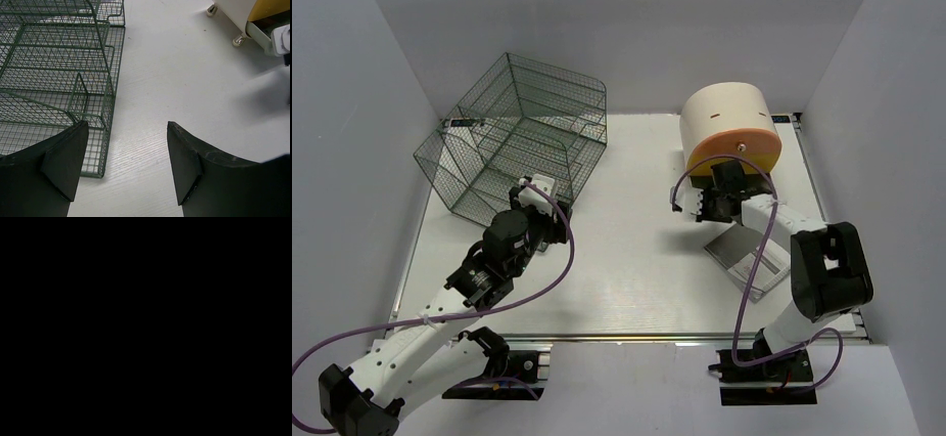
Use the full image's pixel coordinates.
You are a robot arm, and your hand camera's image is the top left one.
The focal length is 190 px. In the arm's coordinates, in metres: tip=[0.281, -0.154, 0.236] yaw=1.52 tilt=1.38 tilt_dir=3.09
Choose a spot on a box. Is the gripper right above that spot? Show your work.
Box: at (232, 7)
Spot straight below the gripper: (133, 171)
Error right in the image ~ 0.220 m
Error up in the image ~ 0.326 m
Image right, in the arm's axes = (cos(yaw), sin(yaw)) = (cos(1.52), sin(1.52)) = (0.051, 0.999)
Image up, in the arm's axes = (-sin(yaw), cos(yaw)) = (-0.999, 0.051)
Move = error right * image right + error up * image up = 0.220 * (0.051, 0.999) + 0.326 * (-0.999, 0.051) = (-0.314, 0.236) m
New position = tip + move = (0.281, -0.154) + (-0.314, 0.236) = (-0.033, 0.082) m
Distance to move = sqrt((-0.314)**2 + 0.236**2) = 0.393 m
Lined up (within 0.02 m)? 0.393 >= 0.02, so no
